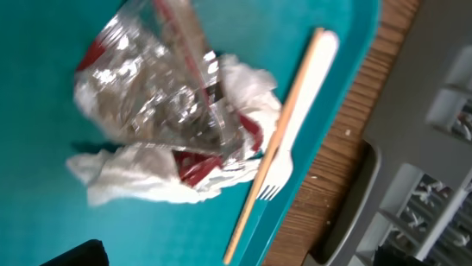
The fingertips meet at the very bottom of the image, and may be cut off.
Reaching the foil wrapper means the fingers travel 2.2 in left, 1.3 in up and 4.0 in forward.
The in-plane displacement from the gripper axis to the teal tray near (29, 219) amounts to 6.6 in left and 2.8 in down.
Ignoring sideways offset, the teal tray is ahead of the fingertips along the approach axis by 4.2 in.
